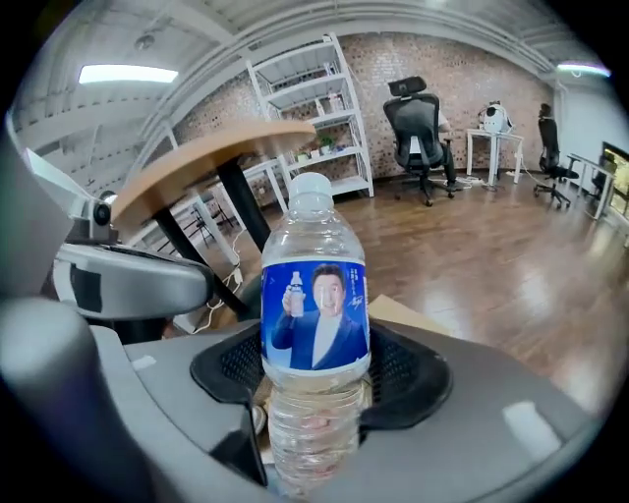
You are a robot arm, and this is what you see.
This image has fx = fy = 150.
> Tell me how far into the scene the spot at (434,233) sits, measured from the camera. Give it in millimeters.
Looks like 905 mm.
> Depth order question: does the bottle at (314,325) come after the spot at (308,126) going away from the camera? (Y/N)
N
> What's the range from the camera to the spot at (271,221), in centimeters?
About 199.5 cm from the camera.
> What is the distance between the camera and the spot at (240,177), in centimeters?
Looks like 39.5 cm.
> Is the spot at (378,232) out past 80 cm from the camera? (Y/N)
Y
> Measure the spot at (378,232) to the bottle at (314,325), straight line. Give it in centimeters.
Around 118.1 cm, point to point.
